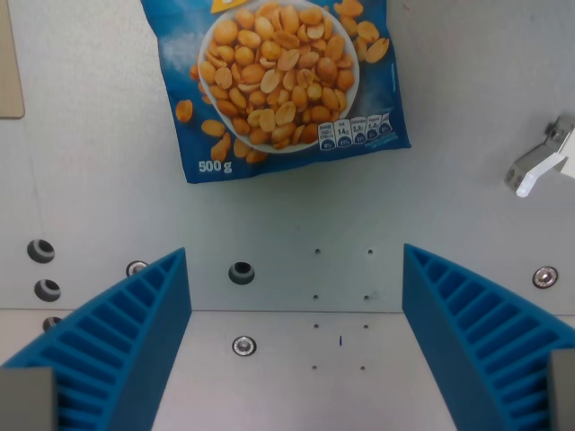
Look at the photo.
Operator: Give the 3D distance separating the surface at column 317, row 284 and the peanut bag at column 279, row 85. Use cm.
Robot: Roughly 14.8 centimetres.
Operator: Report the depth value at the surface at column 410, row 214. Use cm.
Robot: Roughly 36.2 centimetres.
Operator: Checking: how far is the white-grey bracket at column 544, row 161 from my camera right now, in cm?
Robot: Roughly 32.8 centimetres.
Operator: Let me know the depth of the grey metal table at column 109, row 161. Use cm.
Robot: Roughly 34.4 centimetres.
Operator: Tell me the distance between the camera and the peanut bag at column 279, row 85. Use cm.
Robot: Roughly 30.2 centimetres.
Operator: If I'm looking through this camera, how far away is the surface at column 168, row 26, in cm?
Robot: Roughly 29.6 centimetres.
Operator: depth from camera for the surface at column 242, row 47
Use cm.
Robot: Roughly 29.4 centimetres.
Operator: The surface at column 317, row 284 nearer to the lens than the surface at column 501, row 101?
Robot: No.
